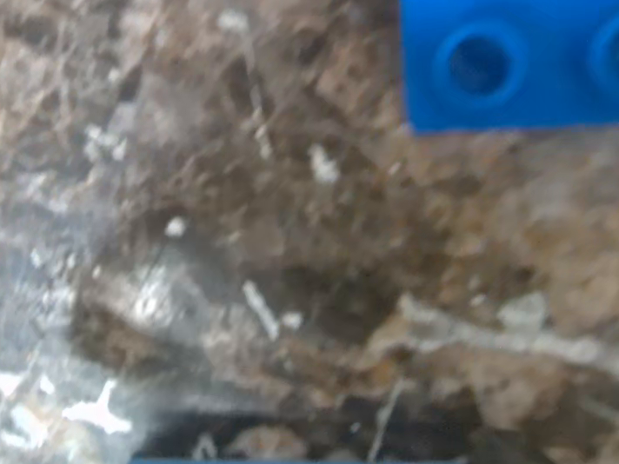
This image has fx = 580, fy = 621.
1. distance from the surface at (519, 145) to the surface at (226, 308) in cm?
5.5
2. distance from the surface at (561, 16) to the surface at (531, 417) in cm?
6.3
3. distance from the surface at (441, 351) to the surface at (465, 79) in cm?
4.8
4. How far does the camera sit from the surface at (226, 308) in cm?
11.1
